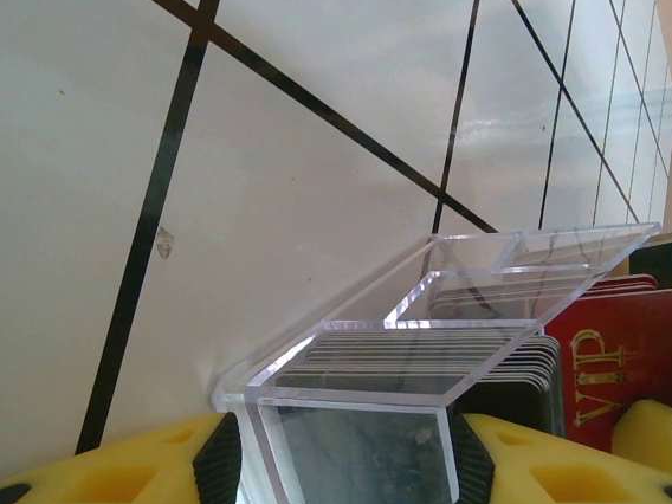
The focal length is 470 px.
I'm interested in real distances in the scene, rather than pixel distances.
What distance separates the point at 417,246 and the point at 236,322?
0.241ft

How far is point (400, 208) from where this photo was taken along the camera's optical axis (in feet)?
0.483

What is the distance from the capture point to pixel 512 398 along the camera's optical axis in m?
0.085

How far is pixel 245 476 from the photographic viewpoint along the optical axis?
0.106 metres

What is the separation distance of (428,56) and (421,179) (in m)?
0.041

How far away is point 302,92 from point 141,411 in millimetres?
79

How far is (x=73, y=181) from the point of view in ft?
0.255

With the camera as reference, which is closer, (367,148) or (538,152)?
(367,148)

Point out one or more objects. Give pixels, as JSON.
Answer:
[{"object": "clear slotted rack", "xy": [435, 334]}]

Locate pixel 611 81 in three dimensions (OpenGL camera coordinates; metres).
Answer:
(0.195, 0.121, -0.332)

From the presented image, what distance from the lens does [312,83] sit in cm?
11.7

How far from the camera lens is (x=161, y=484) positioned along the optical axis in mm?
64

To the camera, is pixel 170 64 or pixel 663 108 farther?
pixel 663 108

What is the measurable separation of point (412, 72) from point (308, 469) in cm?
11.8

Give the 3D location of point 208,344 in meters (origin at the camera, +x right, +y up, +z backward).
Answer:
(-0.027, -0.020, -0.098)

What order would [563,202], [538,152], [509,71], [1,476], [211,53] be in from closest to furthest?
[1,476]
[211,53]
[509,71]
[538,152]
[563,202]

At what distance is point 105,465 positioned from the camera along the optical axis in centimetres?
7.0

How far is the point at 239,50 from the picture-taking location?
0.101 meters
